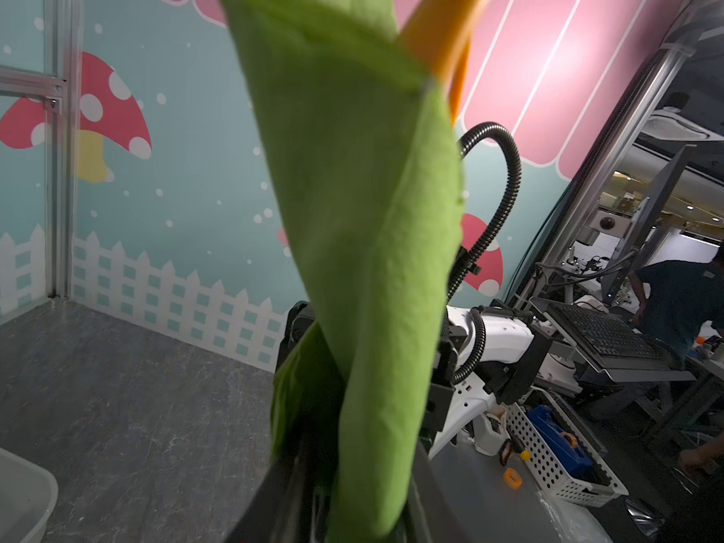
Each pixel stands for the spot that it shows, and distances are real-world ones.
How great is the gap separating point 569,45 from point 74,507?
1014 millimetres

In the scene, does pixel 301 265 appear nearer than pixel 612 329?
Yes

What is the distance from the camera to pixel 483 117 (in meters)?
0.57

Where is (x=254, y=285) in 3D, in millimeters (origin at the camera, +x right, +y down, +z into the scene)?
(-256, 29, 709)

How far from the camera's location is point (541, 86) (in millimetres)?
557

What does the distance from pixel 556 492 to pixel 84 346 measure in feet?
3.49

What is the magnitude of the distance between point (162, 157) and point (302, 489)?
723 mm

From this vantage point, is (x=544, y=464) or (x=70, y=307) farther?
(x=544, y=464)

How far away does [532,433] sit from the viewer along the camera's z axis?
2.569ft

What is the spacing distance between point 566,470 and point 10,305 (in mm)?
1278

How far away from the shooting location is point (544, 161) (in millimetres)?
606

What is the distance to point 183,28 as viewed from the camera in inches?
20.69

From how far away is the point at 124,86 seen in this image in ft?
1.84

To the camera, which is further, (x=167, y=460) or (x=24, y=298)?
(x=24, y=298)

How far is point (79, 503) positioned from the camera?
1.347 ft

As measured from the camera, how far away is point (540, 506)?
71.2 cm

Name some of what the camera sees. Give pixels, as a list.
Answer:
- roll (372, 235)

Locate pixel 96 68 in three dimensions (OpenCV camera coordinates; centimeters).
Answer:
(-50.9, -36.2, 54.9)
